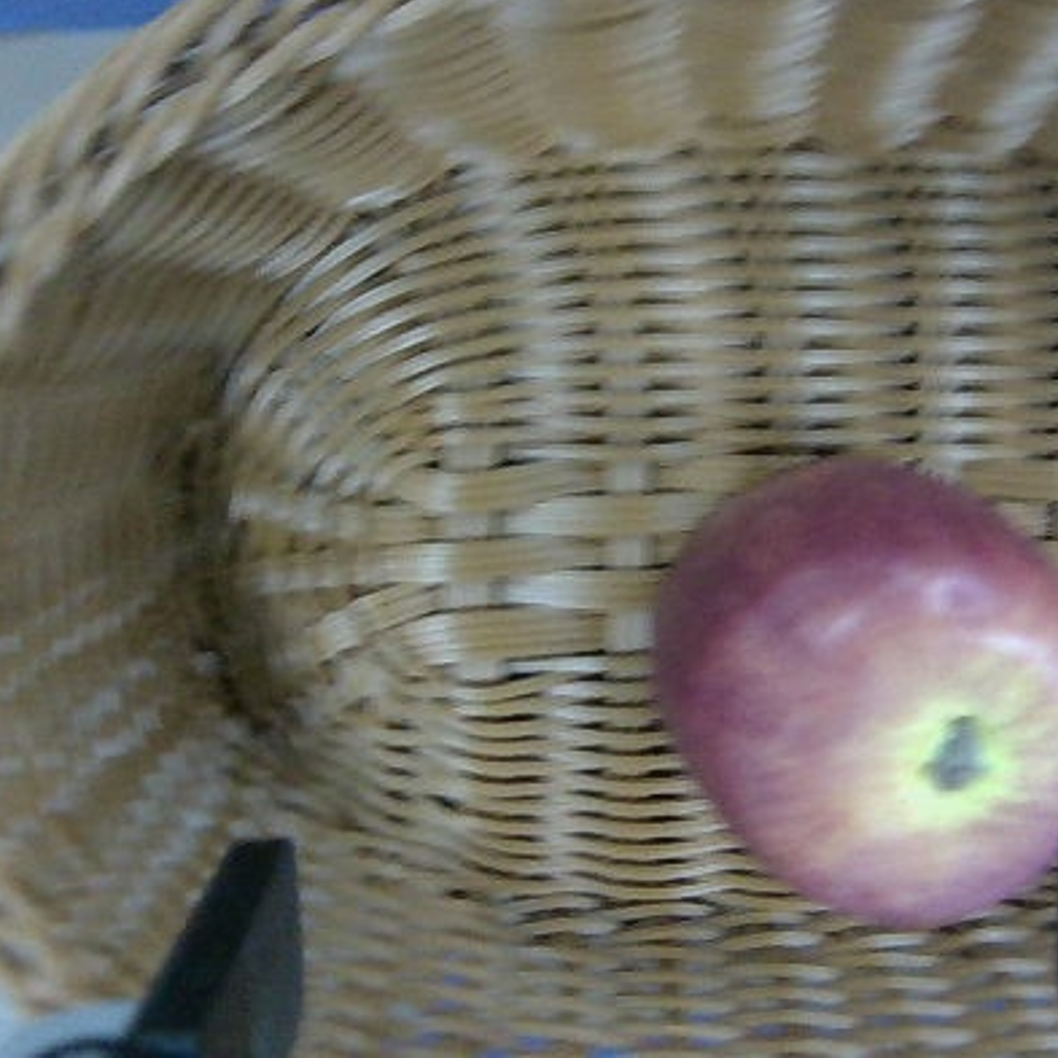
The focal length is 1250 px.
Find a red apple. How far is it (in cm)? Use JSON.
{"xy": [881, 687], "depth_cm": 19.8}
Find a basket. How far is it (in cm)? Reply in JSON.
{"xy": [343, 356], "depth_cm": 25.0}
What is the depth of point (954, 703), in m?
0.198
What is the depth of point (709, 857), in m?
0.267
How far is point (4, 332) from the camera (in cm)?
18.8
